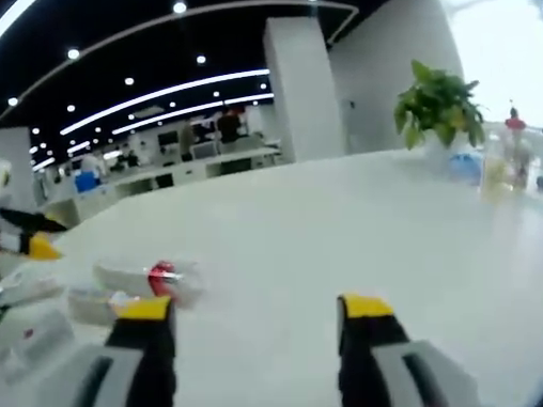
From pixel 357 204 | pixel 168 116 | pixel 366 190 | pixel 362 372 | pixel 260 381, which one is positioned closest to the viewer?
pixel 362 372

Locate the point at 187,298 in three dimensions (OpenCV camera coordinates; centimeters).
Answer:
(-9.0, 10.5, 21.6)

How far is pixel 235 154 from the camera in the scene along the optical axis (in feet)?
9.171

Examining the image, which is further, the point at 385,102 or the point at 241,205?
the point at 385,102

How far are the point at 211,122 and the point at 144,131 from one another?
1.572 meters

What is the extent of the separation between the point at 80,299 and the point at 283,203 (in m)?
0.433

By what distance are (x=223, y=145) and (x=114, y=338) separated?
3.493 meters

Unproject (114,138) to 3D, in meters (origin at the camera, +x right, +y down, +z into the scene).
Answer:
(-3.600, -1.514, 4.088)

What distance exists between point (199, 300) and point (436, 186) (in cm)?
55.4

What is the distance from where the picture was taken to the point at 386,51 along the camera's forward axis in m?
2.029

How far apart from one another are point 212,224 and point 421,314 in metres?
0.393

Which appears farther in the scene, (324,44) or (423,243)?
(324,44)

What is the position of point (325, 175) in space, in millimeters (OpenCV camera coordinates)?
(180, -92, 725)

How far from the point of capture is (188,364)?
0.445 ft

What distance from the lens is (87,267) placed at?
0.299 metres

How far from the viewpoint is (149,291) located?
210 millimetres

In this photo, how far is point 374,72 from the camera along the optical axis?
2.396 m

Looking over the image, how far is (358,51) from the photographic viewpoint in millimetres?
2547

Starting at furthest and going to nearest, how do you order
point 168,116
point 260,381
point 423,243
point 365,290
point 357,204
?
point 168,116
point 357,204
point 423,243
point 365,290
point 260,381

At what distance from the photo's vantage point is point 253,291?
0.227m

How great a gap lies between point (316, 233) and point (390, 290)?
0.532 ft

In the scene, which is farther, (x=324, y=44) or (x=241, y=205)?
(x=324, y=44)

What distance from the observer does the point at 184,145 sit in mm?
3760
